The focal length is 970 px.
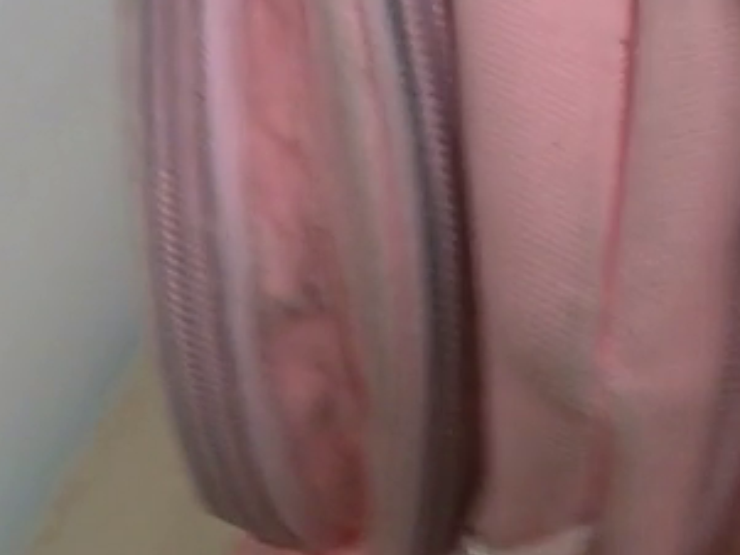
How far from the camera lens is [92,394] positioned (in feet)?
2.210

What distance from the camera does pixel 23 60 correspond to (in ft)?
1.980

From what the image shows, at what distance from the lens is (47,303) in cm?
64.1

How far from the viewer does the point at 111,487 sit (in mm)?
558

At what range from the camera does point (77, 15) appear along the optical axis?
0.622 meters

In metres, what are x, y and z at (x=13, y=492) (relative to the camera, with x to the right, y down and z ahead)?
(-0.231, 0.140, 0.648)

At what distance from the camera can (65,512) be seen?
0.569 m

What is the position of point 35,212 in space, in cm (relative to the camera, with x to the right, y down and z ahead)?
(-20.9, -4.1, 62.6)

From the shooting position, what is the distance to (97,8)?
630 mm

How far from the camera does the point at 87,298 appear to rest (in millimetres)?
659

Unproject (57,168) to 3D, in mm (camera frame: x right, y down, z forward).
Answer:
(-197, -70, 631)

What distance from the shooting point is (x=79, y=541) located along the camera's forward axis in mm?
548
